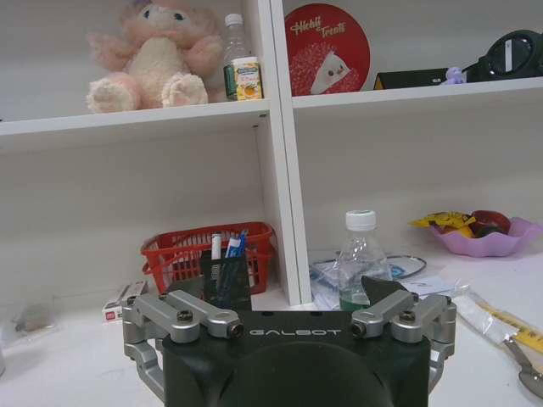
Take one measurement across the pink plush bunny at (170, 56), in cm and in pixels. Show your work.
True span ≈ 23.3 cm
Opposite edges: (93, 56), (221, 56)
Span in the image = 221 - 93 = 128 px
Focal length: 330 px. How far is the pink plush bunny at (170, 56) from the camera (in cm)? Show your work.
Depth = focal length * true span / span in the image = 330 * 23.3 / 128 = 60.1 cm
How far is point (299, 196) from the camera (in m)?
0.549
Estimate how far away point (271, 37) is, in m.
0.516
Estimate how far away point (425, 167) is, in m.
0.827
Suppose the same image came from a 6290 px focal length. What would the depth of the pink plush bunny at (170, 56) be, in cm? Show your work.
Depth = focal length * true span / span in the image = 6290 * 23.3 / 128 = 1145.0 cm
